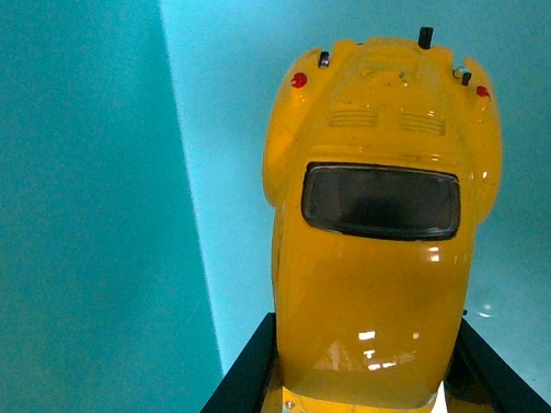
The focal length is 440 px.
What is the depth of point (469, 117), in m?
0.083
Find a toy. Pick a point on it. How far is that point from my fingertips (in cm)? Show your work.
Where the fingertips would meet: at (351, 318), depth: about 10.2 cm
Toy: at (382, 168), depth: about 7.4 cm
Ahead = object depth - fingertip depth = 7.4 - 10.2 = -2.8 cm
Right of the fingertips: about 0.3 cm
Down from the fingertips: about -3.1 cm
Distance = sqrt(ahead^2 + right^2 + down^2) = sqrt((-2.8)^2 + 0.3^2 + (-3.1)^2) = 4.2 cm
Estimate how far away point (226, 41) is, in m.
0.169
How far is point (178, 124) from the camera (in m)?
0.170
